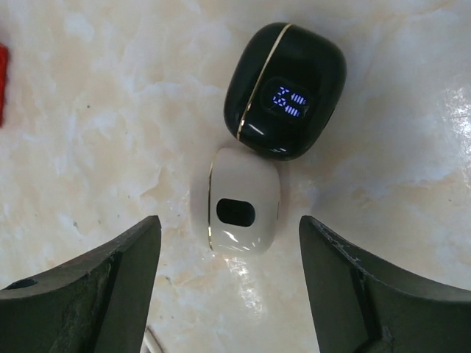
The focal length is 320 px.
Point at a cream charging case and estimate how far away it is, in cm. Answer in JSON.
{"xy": [235, 196], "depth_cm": 14.5}
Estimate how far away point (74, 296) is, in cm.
6.7
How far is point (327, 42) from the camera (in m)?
0.124
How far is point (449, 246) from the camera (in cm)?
13.5
